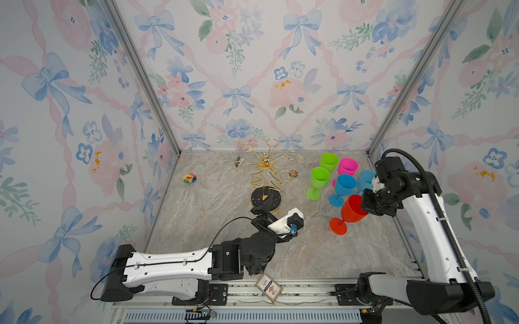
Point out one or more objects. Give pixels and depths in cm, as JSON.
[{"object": "magenta wine glass", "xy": [346, 165], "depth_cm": 100.2}, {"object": "gold wire glass rack", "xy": [269, 181], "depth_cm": 86.9}, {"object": "blue back wine glass", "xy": [346, 185], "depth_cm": 88.6}, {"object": "aluminium base rail", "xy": [316, 296], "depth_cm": 76.9}, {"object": "round green red badge", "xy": [294, 174], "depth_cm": 112.2}, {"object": "small white grey device", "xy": [239, 159], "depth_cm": 116.7}]
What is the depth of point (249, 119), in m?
1.096
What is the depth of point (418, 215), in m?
0.450
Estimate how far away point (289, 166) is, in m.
1.166
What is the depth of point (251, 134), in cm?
118.0
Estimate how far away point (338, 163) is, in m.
0.971
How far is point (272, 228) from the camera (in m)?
0.525
